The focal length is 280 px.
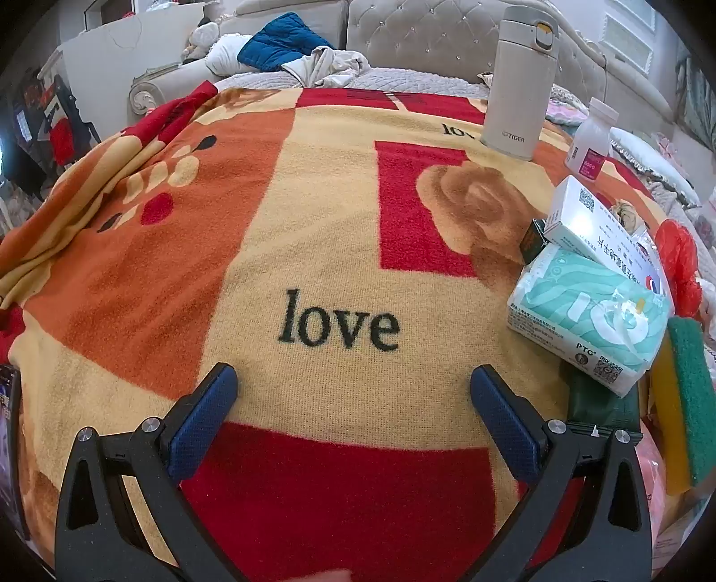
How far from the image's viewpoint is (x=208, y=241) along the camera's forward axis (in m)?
0.150

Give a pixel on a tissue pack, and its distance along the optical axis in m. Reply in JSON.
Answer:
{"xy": [586, 322], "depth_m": 0.080}

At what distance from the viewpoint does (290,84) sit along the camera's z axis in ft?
2.823

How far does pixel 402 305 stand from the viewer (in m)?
0.128

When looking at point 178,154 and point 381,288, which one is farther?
point 178,154

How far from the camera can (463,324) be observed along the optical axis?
0.122 meters

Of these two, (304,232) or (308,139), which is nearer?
(304,232)

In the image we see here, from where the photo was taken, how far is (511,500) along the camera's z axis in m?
0.073

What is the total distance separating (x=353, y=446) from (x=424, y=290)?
0.262 ft

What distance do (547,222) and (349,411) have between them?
0.144 metres

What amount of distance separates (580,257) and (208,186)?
0.821ft

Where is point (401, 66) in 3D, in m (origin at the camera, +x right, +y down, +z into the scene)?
(0.237, -1.131, 1.017)

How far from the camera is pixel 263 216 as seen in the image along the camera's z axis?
16.3 centimetres

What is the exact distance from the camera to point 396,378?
0.109 m

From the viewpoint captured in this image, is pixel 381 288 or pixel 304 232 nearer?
pixel 381 288

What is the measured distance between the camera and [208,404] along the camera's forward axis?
3.21 inches

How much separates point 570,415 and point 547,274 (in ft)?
0.219

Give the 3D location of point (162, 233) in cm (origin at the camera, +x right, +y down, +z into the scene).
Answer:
(-13.1, -4.1, 15.3)
